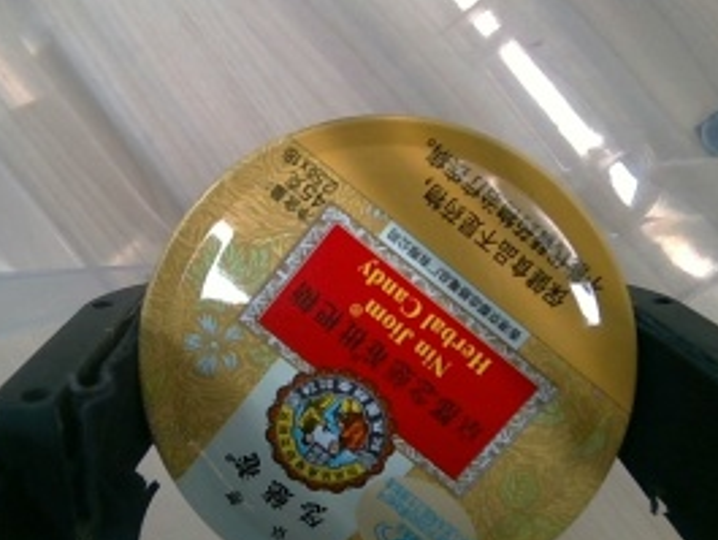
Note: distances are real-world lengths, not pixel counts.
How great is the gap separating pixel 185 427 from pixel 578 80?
0.13m

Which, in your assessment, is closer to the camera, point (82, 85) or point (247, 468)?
point (247, 468)

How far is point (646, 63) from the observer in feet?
0.50

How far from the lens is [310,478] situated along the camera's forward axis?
0.07m

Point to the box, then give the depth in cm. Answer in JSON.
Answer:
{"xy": [88, 112], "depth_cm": 15.1}

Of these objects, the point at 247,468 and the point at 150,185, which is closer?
the point at 247,468

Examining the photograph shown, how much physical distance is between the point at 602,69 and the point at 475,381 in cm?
11.3

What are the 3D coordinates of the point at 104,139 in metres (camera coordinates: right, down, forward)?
(-0.067, -0.034, 0.151)

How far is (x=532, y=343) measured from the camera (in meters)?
0.07

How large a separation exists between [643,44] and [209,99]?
0.365 ft

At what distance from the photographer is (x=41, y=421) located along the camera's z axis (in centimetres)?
6.0

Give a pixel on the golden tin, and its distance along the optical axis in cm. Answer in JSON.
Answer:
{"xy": [386, 356], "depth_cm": 7.2}

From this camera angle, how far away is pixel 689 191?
155 millimetres

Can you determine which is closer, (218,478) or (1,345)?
(218,478)

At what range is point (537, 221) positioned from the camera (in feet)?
0.24

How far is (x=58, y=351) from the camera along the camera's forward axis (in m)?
0.07

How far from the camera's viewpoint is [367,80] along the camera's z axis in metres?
0.15

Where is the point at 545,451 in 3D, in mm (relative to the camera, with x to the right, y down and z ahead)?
(23, 23, 75)

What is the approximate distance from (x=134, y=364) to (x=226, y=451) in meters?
0.02
